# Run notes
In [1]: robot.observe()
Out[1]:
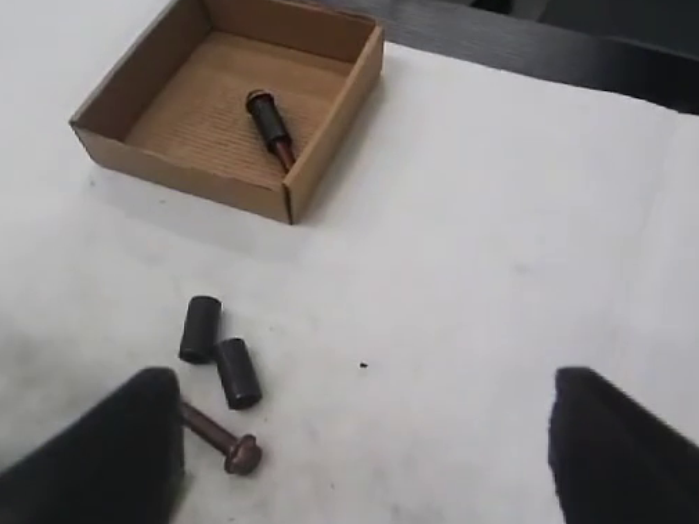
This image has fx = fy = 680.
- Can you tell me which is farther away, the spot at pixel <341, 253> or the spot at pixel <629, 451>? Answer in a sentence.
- The spot at pixel <341, 253> is deeper.
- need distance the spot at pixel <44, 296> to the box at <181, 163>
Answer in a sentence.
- The distance is about 111 millimetres.
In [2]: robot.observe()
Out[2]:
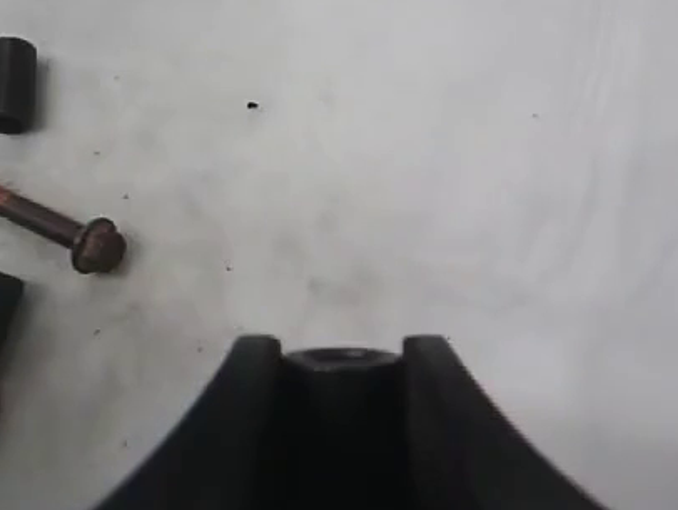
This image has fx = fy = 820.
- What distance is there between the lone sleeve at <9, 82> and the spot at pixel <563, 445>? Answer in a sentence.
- That's roughly 235 millimetres.
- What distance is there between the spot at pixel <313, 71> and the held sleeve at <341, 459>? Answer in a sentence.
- The distance is about 226 millimetres.
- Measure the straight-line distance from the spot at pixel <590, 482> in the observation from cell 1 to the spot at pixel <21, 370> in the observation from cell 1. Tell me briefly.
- Somewhere around 356 millimetres.
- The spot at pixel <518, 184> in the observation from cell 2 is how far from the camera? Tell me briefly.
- 285 millimetres or so.
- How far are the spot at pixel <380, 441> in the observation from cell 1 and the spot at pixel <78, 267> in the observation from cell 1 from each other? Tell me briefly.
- About 213 millimetres.
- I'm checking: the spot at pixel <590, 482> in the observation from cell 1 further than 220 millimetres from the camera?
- No
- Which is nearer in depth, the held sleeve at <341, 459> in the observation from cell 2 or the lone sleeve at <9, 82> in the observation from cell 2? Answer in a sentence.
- The held sleeve is in front.
